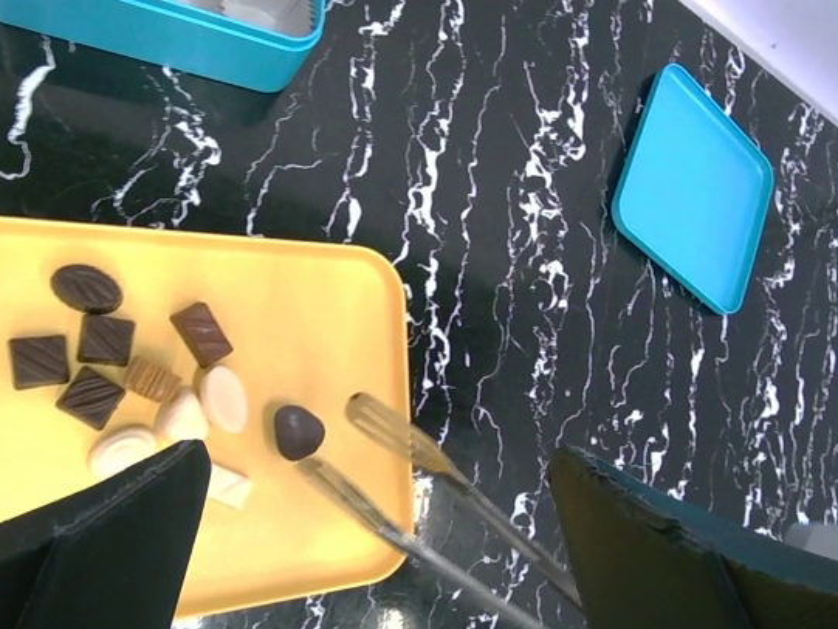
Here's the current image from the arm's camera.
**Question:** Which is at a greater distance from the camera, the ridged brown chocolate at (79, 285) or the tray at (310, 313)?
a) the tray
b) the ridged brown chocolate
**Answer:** a) the tray

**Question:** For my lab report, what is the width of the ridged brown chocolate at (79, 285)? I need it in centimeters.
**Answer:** 2.3 centimeters

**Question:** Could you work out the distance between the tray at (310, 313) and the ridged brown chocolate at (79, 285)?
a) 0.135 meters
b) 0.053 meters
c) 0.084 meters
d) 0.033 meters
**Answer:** a) 0.135 meters

